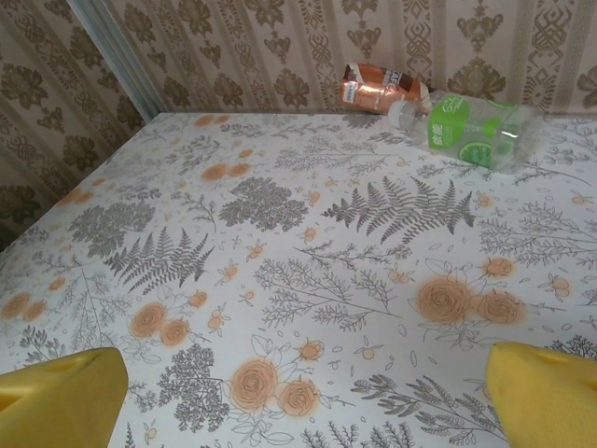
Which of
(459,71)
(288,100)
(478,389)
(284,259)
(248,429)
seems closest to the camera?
(478,389)

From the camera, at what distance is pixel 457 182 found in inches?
15.35

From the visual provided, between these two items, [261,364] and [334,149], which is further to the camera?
[334,149]

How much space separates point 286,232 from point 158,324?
0.165m

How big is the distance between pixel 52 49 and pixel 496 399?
2.619 ft

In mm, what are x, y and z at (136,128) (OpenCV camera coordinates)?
(-356, -206, 783)

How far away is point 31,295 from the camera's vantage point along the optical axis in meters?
0.462

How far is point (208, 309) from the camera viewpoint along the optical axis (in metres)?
0.366

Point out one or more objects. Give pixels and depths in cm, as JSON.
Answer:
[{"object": "orange-brown labelled bottle", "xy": [373, 89], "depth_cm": 47.4}, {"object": "floral-patterned table", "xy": [281, 281], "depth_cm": 36.5}, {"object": "green label", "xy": [466, 126], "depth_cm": 36.8}]

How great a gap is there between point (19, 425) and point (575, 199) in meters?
0.411

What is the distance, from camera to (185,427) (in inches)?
11.41

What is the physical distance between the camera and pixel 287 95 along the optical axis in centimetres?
62.1

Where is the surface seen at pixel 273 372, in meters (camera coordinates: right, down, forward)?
(-0.023, 0.124, 0.301)

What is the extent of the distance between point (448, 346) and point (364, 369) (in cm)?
6.6

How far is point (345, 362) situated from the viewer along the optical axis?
11.45 inches

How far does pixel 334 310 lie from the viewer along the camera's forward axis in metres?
0.326

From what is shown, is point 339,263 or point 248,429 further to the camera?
point 339,263

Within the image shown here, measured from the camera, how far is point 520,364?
0.264ft
